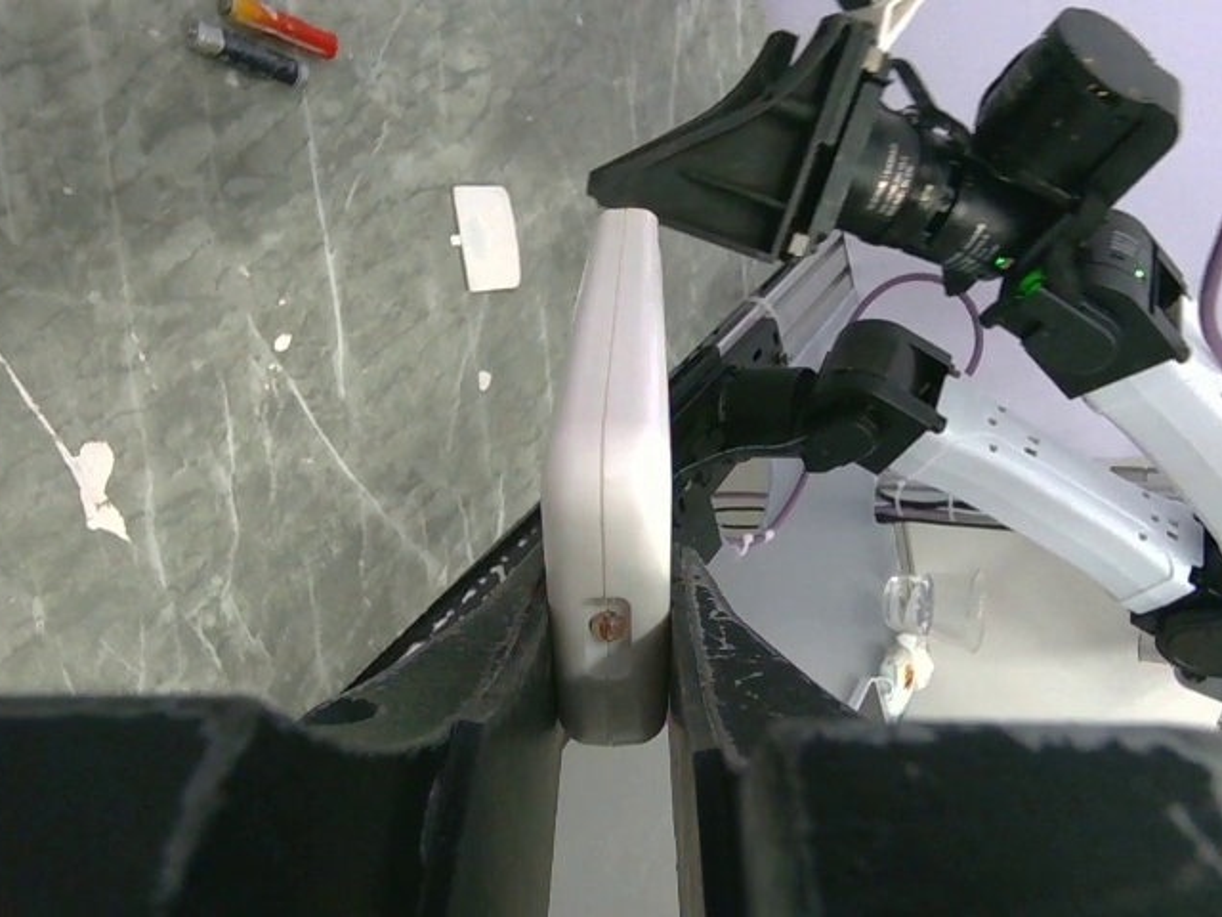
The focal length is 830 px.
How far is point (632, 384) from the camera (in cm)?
10.7
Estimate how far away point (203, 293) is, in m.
0.288
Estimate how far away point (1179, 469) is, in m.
0.438
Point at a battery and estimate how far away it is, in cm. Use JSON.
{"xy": [216, 42], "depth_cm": 28.2}
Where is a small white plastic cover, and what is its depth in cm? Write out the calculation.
Location: (487, 230)
Opposite edges: (480, 186), (496, 288)
Apparent span = sqrt((496 - 480)^2 + (288 - 186)^2) = 103 px
True span ≈ 4.8 cm
Depth = focal length * true span / apparent span = 830 * 4.8 / 103 = 38.7 cm
